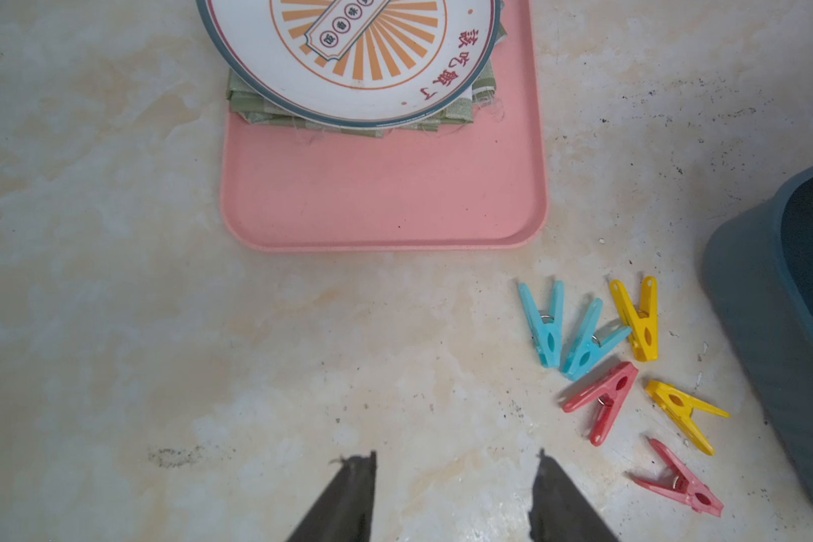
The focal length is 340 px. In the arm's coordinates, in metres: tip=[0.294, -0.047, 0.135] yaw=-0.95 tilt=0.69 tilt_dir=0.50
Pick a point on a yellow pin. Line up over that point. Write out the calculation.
Yellow pin: pixel (678, 404)
Going straight down, the gripper lands at: (421, 402)
Gap right in the image ≈ 0.171 m
Gap up in the image ≈ -0.004 m
Image right, in the arm's axes = (cos(yaw), sin(yaw)) = (cos(-0.95), sin(-0.95)) = (0.582, -0.813)
Image up, in the arm's axes = (-sin(yaw), cos(yaw)) = (0.813, 0.582)
Move = gap right · image right + gap up · image up = 0.171 · (0.582, -0.813) + (-0.004) · (0.813, 0.582) = (0.096, -0.141) m
Target = tip + move = (0.294, -0.047) + (0.096, -0.141) = (0.390, -0.188) m
Distance to move = √(0.096² + (-0.141)²) = 0.171 m
Lined up before moving (within 0.02 m)? 0.171 ≥ 0.02, so no
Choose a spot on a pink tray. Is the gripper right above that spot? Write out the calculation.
Pink tray: pixel (447, 189)
Going straight down, the gripper lands at: (421, 402)
Gap right in the image ≈ 0.018 m
Gap up in the image ≈ 0.136 m
Image right, in the arm's axes = (cos(yaw), sin(yaw)) = (cos(-0.95), sin(-0.95)) = (0.582, -0.813)
Image up, in the arm's axes = (-sin(yaw), cos(yaw)) = (0.813, 0.582)
Move = gap right · image right + gap up · image up = 0.018 · (0.582, -0.813) + 0.136 · (0.813, 0.582) = (0.121, 0.065) m
Target = tip + move = (0.294, -0.047) + (0.121, 0.065) = (0.415, 0.018) m
Distance to move = √(0.121² + 0.065²) = 0.137 m
Lined up (within 0.02 m)? 0.137 ≥ 0.02, so no
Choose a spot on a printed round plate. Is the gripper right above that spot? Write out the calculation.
Printed round plate: pixel (361, 41)
Going straight down, the gripper lands at: (421, 402)
Gap right in the image ≈ -0.044 m
Gap up in the image ≈ 0.229 m
Image right, in the arm's axes = (cos(yaw), sin(yaw)) = (cos(-0.95), sin(-0.95)) = (0.582, -0.813)
Image up, in the arm's axes = (-sin(yaw), cos(yaw)) = (0.813, 0.582)
Move = gap right · image right + gap up · image up = -0.044 · (0.582, -0.813) + 0.229 · (0.813, 0.582) = (0.161, 0.169) m
Target = tip + move = (0.294, -0.047) + (0.161, 0.169) = (0.455, 0.122) m
Distance to move = √(0.161² + 0.169²) = 0.233 m
Lined up (within 0.02 m)? 0.233 ≥ 0.02, so no
